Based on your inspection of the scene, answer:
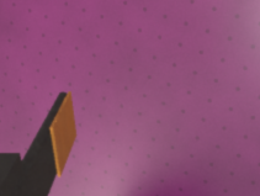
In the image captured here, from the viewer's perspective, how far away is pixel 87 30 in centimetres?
20.1

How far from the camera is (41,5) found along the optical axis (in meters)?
0.208

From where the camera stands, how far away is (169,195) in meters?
0.216

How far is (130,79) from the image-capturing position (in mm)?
200

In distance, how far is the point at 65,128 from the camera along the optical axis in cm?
12.8

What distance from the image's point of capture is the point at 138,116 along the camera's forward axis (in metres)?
0.206

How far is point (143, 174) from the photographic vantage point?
0.717 feet

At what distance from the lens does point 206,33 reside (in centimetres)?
17.3

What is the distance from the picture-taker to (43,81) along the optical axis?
226 millimetres

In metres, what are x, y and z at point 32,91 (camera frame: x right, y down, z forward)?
(-0.059, -0.004, 0.233)
